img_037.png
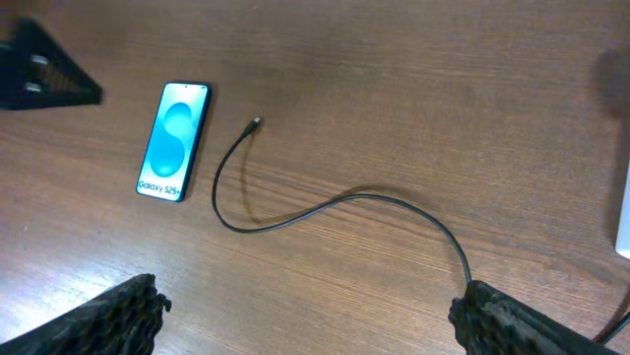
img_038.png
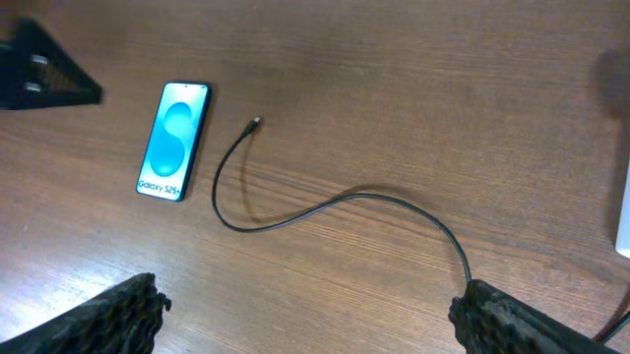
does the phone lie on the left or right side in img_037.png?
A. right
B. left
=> B
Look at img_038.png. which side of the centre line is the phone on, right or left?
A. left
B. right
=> A
